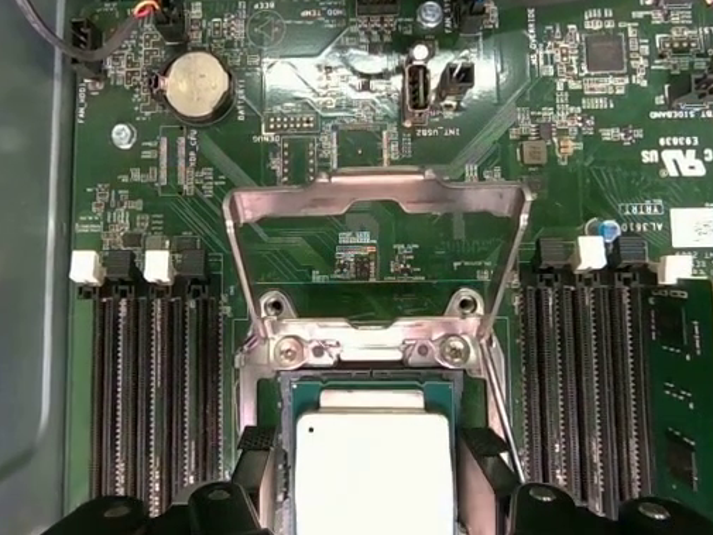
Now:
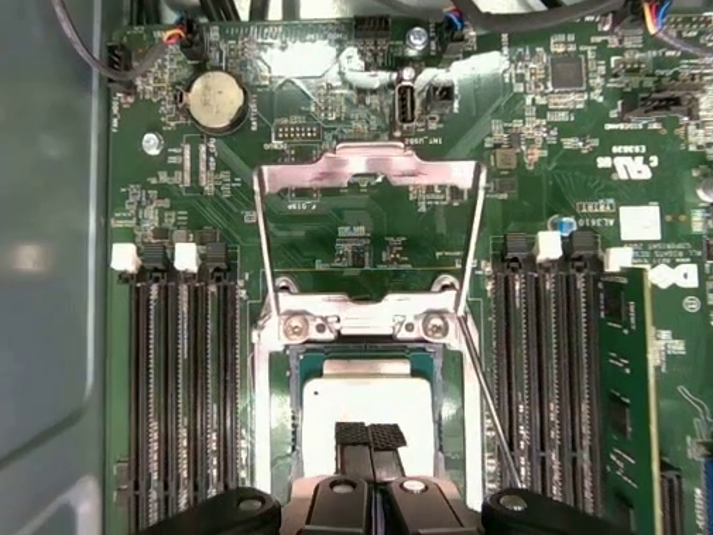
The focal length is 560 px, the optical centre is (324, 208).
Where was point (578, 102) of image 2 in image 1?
[618, 87]
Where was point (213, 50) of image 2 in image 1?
[195, 29]
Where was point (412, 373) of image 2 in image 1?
[427, 407]
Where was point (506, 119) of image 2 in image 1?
[533, 106]
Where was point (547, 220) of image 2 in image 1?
[584, 225]
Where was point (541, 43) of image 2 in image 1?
[573, 19]
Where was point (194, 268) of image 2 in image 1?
[167, 280]
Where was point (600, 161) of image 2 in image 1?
[646, 155]
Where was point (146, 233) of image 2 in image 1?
[115, 240]
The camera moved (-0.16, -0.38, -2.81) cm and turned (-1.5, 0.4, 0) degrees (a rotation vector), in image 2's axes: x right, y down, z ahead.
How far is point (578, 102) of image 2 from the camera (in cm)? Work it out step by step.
In image 1: (618, 87)
Lens distortion: small
Without the rotation = (618, 87) rotated by (1.5, -0.4, 0) degrees = (615, 72)
Disparity in x = 615 - 578 = 37 px
Pixels from centre = 615 - 324 = 291 px
Depth = (focal length * move right - pixels from centre * move ahead) / disparity = (560 * (-0.16) - 291 * (-2.81)) / 37 = (-89.6 - (-817.71)) / 37 = 728.11 / 37 = 19.7 cm
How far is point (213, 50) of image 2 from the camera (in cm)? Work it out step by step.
In image 1: (195, 29)
Lens distortion: small
Without the rotation = (195, 29) rotated by (1.5, -0.4, 0) degrees = (190, 12)
Disparity in y = 12 - 50 = -38 px
Pixels from centre = 12 - 208 = -196 px
Depth = (focal length * move down - pixels from centre * move ahead) / disparity = (560 * (-0.38) - (-196) * (-2.81)) / (-38) = (-212.8 - 550.76) / (-38) = -763.56 / (-38) = 20.1 cm
